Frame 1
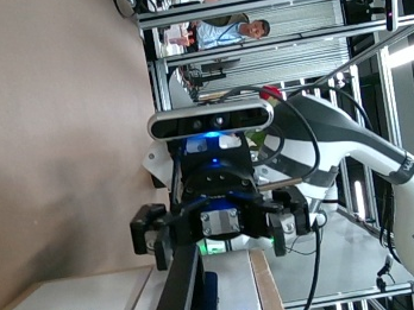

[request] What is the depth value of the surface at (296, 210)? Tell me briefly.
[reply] 0.414 m.
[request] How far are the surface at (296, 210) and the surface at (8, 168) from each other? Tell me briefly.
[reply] Roughly 0.261 m.
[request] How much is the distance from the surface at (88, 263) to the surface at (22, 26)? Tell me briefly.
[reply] That's roughly 0.296 m.
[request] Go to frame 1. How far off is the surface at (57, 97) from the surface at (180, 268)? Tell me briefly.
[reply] Best guess: 0.411 m.
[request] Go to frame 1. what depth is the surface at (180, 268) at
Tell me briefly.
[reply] 0.222 m, roughly.
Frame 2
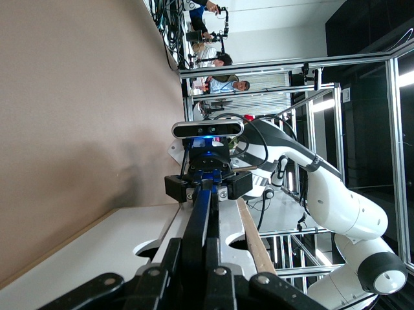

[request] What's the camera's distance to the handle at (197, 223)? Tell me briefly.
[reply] Somewhere near 0.168 m.
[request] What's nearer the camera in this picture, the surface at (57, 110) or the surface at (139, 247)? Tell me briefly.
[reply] That's the surface at (139, 247).
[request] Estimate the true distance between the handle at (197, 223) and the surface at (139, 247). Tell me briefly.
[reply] I get 0.105 m.
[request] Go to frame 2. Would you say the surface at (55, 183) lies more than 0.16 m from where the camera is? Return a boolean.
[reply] True
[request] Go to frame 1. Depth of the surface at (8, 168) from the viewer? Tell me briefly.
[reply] Somewhere near 0.408 m.
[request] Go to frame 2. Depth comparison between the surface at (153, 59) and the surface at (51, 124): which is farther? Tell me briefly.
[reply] I'd go with the surface at (153, 59).
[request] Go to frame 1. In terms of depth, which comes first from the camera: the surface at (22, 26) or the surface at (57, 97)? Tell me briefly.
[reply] The surface at (22, 26).
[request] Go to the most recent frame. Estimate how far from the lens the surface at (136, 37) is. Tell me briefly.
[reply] I'd estimate 0.623 m.
